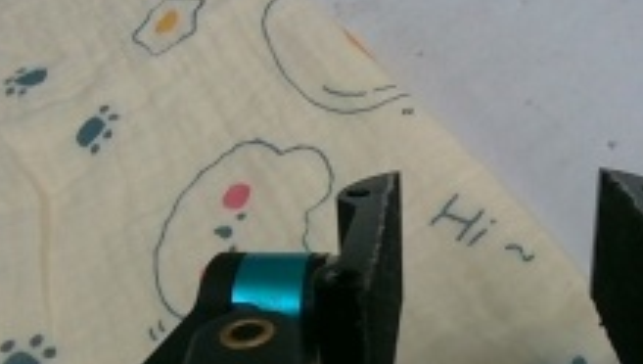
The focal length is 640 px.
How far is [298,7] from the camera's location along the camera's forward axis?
23.2 centimetres

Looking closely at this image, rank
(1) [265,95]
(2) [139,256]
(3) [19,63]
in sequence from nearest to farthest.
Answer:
(2) [139,256], (1) [265,95], (3) [19,63]

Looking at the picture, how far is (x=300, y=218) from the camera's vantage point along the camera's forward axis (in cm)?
17.4

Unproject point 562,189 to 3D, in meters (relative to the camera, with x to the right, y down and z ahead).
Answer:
(0.060, 0.002, 0.152)

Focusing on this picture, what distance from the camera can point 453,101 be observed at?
0.18 m

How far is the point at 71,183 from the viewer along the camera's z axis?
0.701ft

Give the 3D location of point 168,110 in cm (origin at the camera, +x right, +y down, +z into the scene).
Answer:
(-4.8, -2.3, 22.1)

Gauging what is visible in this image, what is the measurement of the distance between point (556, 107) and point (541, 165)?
0.068 ft

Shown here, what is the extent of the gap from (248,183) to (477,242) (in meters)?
0.07

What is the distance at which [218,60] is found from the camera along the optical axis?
0.749ft

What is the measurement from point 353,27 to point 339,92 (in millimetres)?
30

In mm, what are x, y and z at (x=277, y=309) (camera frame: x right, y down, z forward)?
(-5, 15, 77)

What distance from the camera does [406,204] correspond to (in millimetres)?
165

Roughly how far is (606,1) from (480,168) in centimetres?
7.3

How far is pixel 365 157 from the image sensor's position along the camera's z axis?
18.0 cm

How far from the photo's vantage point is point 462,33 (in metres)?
0.20

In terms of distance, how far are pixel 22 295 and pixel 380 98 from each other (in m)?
0.11

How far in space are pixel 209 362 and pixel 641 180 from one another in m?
0.07

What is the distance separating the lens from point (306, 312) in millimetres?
76

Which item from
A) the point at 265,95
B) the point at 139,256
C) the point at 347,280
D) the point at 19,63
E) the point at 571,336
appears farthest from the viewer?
the point at 19,63

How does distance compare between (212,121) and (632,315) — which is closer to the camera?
(632,315)

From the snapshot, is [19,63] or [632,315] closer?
[632,315]

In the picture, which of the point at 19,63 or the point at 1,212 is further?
the point at 19,63
